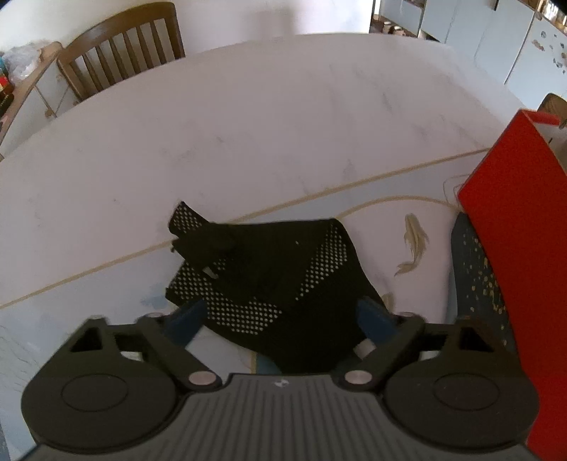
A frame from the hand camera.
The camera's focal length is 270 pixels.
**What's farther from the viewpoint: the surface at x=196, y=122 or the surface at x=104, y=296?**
The surface at x=196, y=122, it's more distant.

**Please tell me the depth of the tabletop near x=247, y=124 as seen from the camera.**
Looks like 9.4 inches.

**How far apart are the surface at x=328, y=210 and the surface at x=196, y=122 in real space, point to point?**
approx 6.4 inches

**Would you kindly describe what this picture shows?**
A crumpled black fabric item with a dotted pattern lies on a pale table, with black gripper parts in the foreground, a red object at the right and a wooden chair in the background.

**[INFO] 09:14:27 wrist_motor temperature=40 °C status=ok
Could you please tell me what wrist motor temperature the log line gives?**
40 °C

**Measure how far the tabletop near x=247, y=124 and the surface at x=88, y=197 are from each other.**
My estimate is 7.0 inches.

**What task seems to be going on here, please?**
It looks as though a gripper is about to handle or fold the dark cloth on the table, though the exact task isn't certain.

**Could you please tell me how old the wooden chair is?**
I'm sorry, but the chair's age can't be told from this photo.

